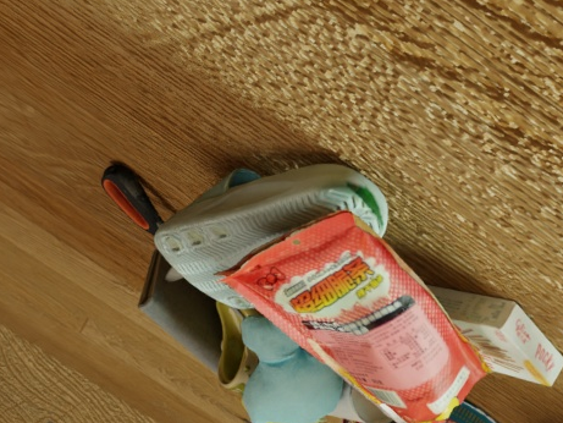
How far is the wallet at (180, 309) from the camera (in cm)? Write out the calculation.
Endpoints: (156, 250), (214, 370)
Real size ~ 15.0 cm
Size in the image = sqrt((214 - 156)**2 + (370 - 250)**2) = 133 px
Focal length ~ 1120 px
Distance = focal length * real size / size in the image = 1120 * 15.0 / 133 = 126.3 cm
